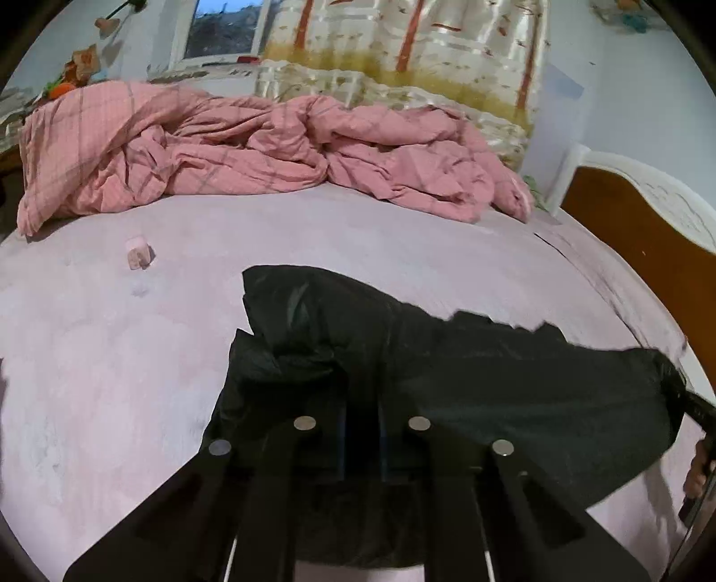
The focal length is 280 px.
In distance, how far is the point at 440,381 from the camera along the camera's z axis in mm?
218

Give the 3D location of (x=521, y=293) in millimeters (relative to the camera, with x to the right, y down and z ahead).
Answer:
(295, -10, 430)

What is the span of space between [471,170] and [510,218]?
11.14 inches

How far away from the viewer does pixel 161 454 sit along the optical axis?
13.6 centimetres

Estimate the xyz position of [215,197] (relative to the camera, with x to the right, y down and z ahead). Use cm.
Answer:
(-26.9, -19.5, 45.2)

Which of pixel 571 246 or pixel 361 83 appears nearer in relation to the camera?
pixel 571 246

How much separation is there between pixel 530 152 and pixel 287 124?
1.212 metres

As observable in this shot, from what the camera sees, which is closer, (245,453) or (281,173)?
(245,453)

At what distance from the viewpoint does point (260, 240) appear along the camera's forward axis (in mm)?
374

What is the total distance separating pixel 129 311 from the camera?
0.220 meters

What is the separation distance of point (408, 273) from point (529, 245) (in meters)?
0.491

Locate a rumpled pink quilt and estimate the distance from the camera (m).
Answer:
(223, 148), 0.455 m

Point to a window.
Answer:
(223, 27)

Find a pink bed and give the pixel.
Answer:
(112, 381)

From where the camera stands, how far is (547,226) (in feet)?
2.499

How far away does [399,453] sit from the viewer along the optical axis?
6.7 centimetres

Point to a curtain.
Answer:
(425, 49)

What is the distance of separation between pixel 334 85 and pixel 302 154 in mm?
539

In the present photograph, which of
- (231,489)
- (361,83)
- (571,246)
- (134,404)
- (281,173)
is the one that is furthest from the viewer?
(361,83)

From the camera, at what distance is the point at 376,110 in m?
0.569

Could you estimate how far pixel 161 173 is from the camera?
380mm
